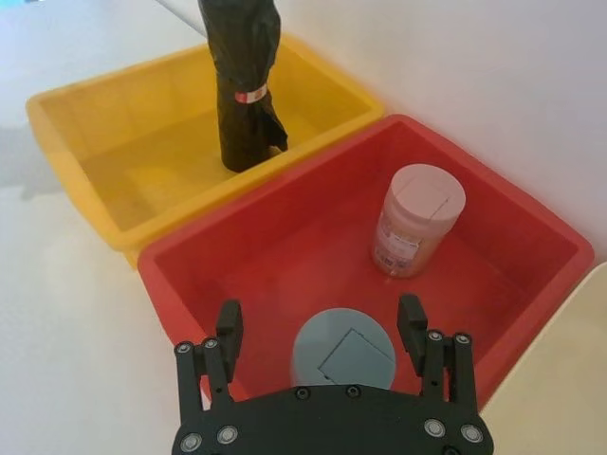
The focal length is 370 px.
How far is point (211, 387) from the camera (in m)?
0.13
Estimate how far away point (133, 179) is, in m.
0.34
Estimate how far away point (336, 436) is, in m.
0.10
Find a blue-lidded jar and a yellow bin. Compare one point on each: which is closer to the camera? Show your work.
Blue-lidded jar: pixel (343, 354), depth ≈ 17.3 cm
Yellow bin: pixel (85, 190), depth ≈ 24.4 cm
Comparison: 17.3 < 24.4
Answer: blue-lidded jar
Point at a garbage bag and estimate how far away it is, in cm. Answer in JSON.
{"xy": [246, 95], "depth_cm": 27.5}
